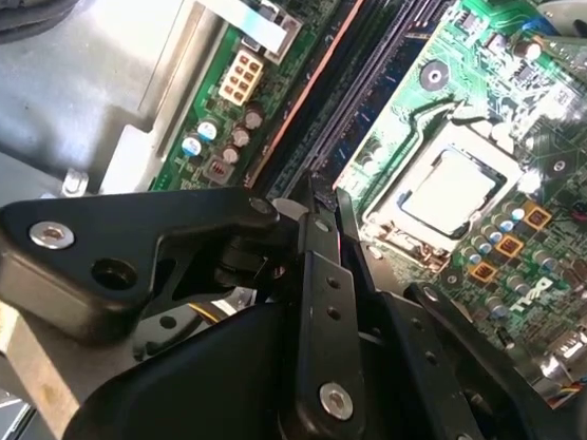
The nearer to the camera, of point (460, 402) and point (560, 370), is point (460, 402).
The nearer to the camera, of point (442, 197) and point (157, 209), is point (157, 209).
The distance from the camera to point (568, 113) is 17.7cm.
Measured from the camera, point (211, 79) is 17.1cm away.
